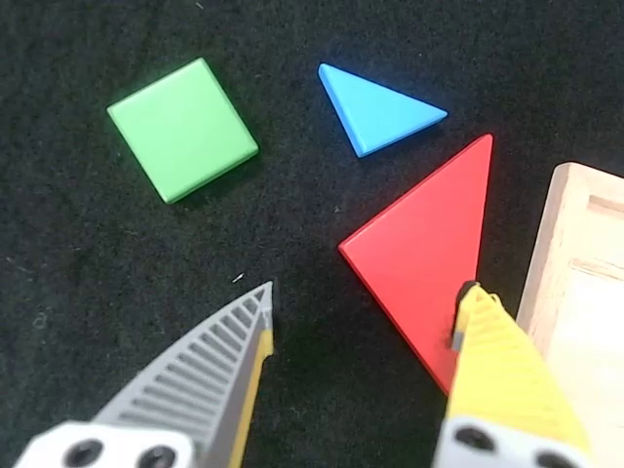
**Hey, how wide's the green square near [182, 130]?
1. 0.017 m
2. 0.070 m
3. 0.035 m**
3

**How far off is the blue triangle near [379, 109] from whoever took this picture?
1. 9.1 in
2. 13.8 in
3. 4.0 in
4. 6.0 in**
4

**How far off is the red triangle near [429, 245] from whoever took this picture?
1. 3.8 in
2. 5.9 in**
2

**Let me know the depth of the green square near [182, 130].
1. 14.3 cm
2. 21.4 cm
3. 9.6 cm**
1

